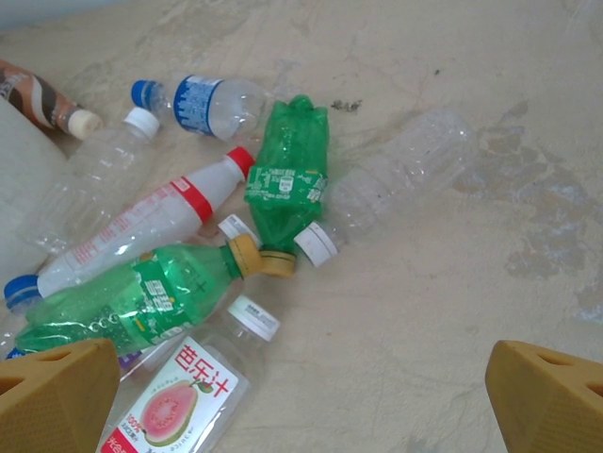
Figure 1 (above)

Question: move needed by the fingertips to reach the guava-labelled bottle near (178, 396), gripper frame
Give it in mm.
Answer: 85mm to the left, 146mm down, 103mm forward

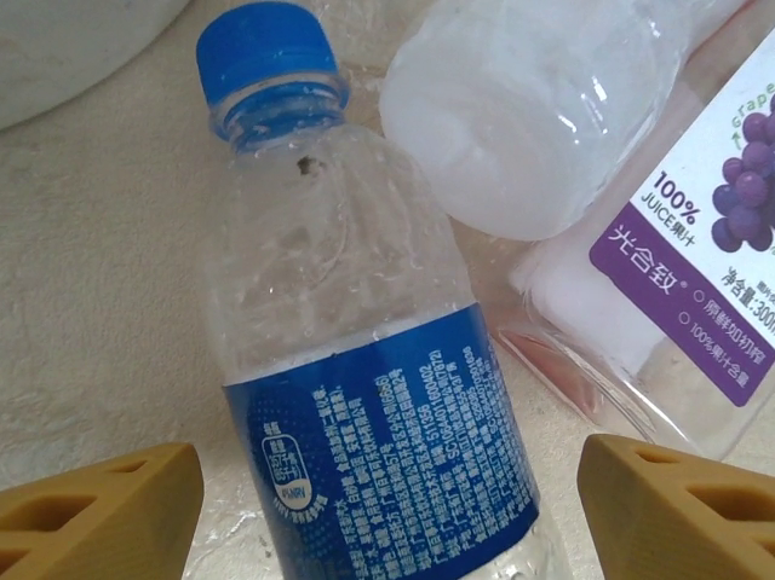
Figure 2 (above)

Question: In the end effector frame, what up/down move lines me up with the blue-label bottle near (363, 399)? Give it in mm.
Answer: 21mm up

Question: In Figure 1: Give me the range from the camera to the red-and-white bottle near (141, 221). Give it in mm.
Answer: about 305mm

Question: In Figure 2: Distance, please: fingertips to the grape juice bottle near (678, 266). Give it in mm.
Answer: about 78mm

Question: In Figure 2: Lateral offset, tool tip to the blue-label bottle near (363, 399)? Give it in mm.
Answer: 4mm to the left

